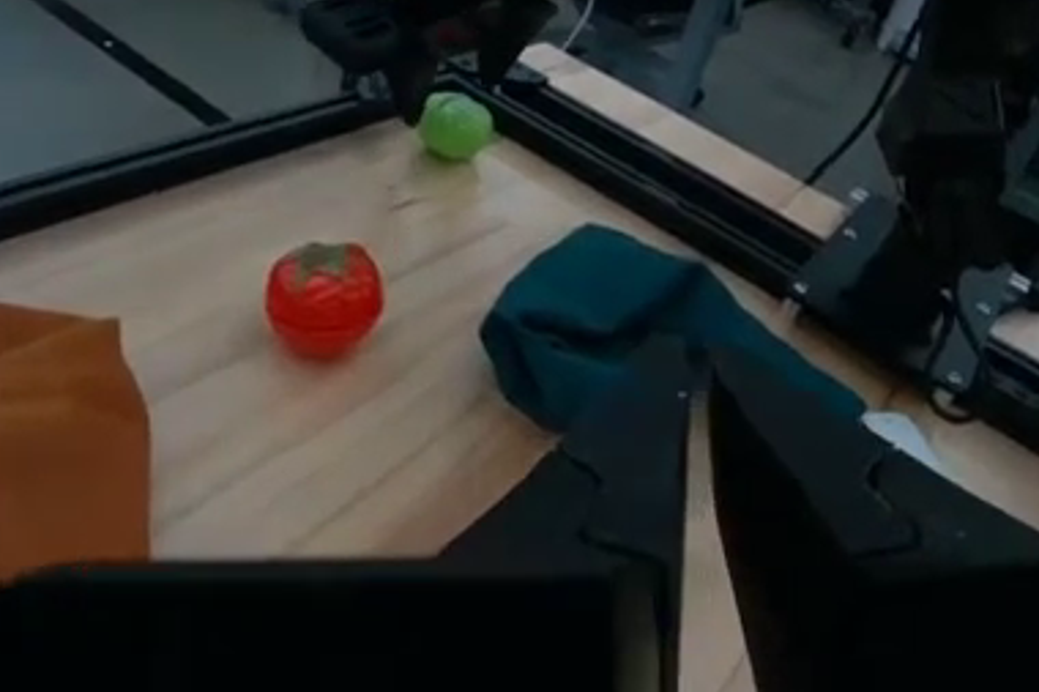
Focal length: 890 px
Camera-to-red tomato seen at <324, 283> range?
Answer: ~41.0 cm
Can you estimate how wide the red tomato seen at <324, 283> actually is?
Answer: ~5.2 cm
